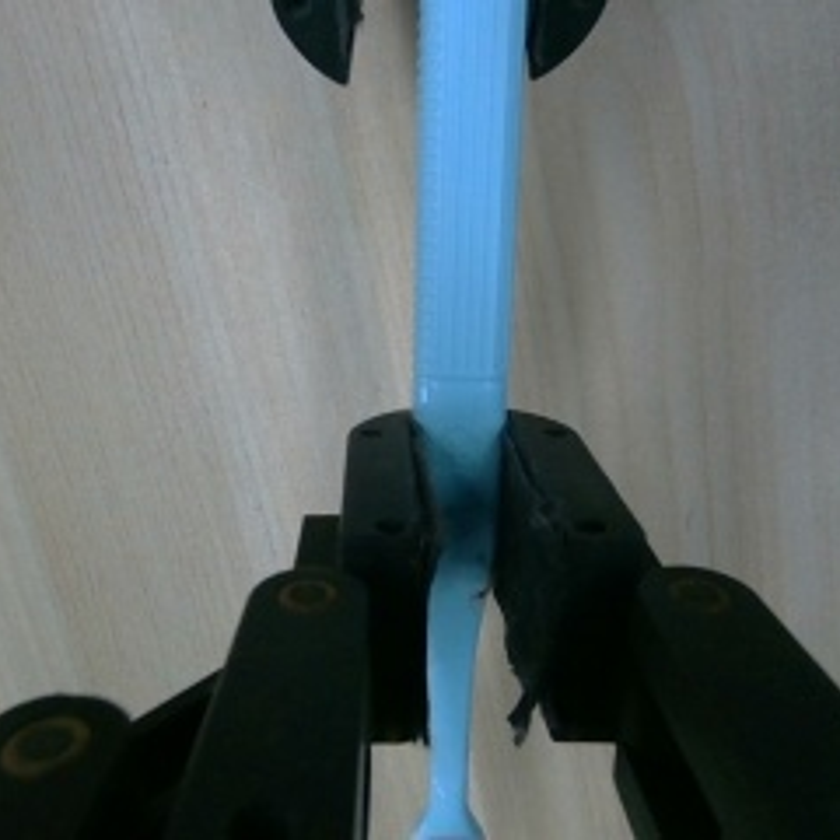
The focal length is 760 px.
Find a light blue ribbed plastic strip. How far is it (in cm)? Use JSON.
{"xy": [467, 285], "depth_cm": 8.5}
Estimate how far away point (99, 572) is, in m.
0.160
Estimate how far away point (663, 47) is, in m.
0.130
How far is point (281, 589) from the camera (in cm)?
6.9
